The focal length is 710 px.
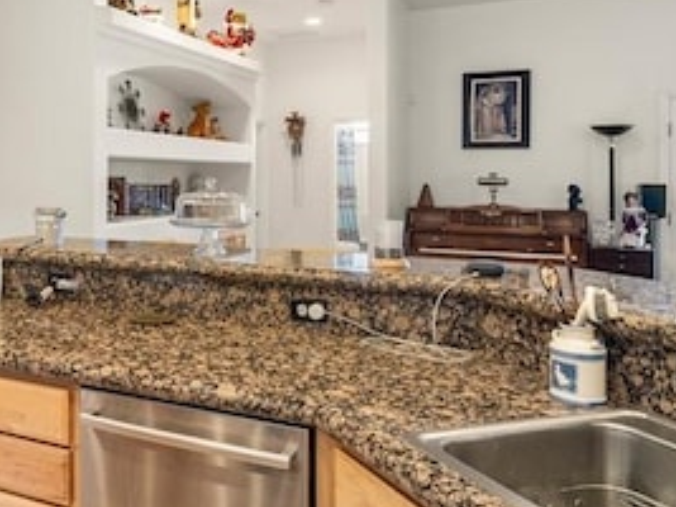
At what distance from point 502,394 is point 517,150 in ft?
17.9

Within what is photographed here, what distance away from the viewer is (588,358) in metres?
1.66

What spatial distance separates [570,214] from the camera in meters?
6.24

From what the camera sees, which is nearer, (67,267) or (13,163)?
(67,267)

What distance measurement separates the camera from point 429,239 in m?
6.33

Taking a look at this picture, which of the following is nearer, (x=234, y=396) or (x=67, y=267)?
(x=234, y=396)

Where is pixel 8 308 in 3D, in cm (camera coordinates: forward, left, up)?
(224, 111, -19)

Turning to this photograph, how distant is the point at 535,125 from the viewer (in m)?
6.81

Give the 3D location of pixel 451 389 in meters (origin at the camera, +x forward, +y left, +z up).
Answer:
(1.71, -0.23, -0.29)

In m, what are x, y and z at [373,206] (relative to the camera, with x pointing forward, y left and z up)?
(6.14, -0.24, 0.41)

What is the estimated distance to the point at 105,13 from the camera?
12.3ft

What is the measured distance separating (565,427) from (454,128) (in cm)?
563

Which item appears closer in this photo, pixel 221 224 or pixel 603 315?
pixel 603 315

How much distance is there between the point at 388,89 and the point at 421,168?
128 cm

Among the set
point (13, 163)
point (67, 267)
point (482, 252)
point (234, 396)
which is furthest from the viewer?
point (482, 252)

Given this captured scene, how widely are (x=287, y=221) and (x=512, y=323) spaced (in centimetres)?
597

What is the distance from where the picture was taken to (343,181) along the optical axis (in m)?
7.71

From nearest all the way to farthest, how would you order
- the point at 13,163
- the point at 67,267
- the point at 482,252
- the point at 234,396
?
the point at 234,396
the point at 67,267
the point at 13,163
the point at 482,252

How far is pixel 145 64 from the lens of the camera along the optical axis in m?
4.41

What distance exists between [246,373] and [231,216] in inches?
34.6

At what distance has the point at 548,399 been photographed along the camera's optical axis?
5.56 ft

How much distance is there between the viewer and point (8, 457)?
5.81 feet

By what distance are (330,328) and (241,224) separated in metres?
0.56
